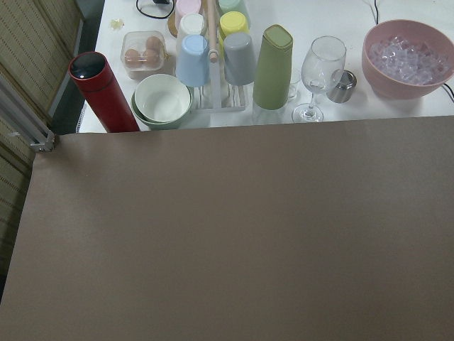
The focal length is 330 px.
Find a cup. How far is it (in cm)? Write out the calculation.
Location: (193, 72)
Opposite edges: (192, 35), (192, 87)
Size in the image = 87 − 35 = 52 px
Actual size ≈ 10.2 cm
Depth = focal length × actual size / size in the image = 330 × 10.2 / 52 = 64.7 cm
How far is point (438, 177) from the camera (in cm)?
55.9
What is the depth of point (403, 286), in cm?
48.1
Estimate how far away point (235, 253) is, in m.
0.511
